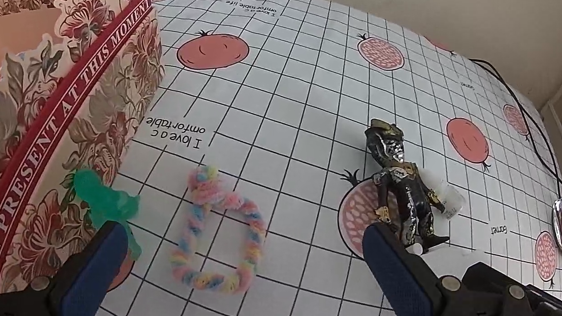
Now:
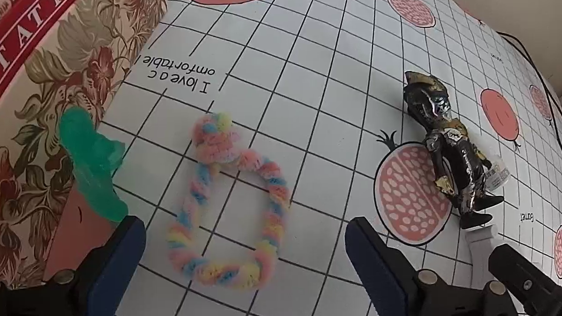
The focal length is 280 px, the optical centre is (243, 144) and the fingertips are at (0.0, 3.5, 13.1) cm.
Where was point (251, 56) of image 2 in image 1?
[234, 115]
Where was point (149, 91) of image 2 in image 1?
[153, 148]
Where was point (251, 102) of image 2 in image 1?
[234, 154]
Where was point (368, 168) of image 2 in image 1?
[333, 202]
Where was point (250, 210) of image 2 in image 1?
[234, 239]
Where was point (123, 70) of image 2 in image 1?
[133, 129]
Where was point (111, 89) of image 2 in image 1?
[125, 145]
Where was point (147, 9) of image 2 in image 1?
[149, 77]
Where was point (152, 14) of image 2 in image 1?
[153, 80]
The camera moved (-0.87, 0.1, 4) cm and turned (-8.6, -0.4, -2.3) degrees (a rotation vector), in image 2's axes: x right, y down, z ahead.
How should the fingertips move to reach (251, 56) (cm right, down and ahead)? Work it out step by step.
In image 1: (234, 115)
Lens distortion: too large to triangulate
Depth ≈ 17.6 cm
Right of the camera ≈ 0.5 cm
Down from the camera ≈ -5.8 cm
Offset = (right, down, depth) − fingertips = (0.5, -5.8, 17.6) − (0.0, 3.5, 13.1) = (0.5, -9.3, 4.5) cm
Between the fingers? no
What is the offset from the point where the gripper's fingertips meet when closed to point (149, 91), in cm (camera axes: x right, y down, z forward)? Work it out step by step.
In image 1: (153, 148)
Lens distortion: too large to triangulate
Depth ≈ 15.7 cm
Right of the camera ≈ -5.6 cm
Down from the camera ≈ -3.1 cm
Offset = (right, down, depth) − fingertips = (-5.6, -3.1, 15.7) − (0.0, 3.5, 13.1) = (-5.6, -6.6, 2.6) cm
Between the fingers? no
